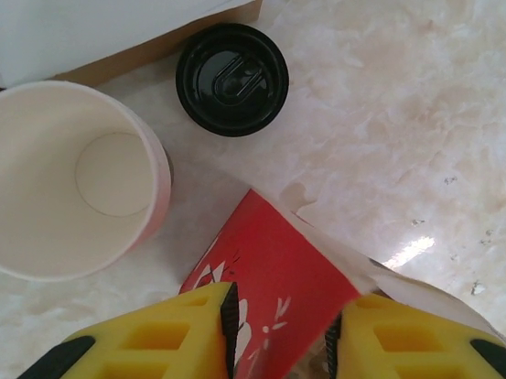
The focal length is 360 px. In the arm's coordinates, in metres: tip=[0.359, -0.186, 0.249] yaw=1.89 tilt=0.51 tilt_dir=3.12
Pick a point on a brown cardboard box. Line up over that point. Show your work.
Brown cardboard box: pixel (176, 38)
Spot straight below the gripper: (235, 215)
Gap right in the picture ~ -0.049 m
Gap up in the picture ~ 0.139 m
Picture right, in the arm's axes = (cos(yaw), sin(yaw)) = (cos(1.89), sin(1.89)) = (-0.314, 0.949)
Picture up, in the arm's axes = (-sin(yaw), cos(yaw)) = (-0.949, -0.314)
Move = gap right * picture right + gap up * picture up = -0.049 * (-0.314, 0.949) + 0.139 * (-0.949, -0.314) = (-0.117, -0.090) m
New position = tip + move = (0.359, -0.186) + (-0.117, -0.090) = (0.242, -0.276) m
Distance to move = sqrt((-0.117)**2 + (-0.090)**2) = 0.148 m
Lined up before moving (within 0.02 m)? 0.148 >= 0.02, so no
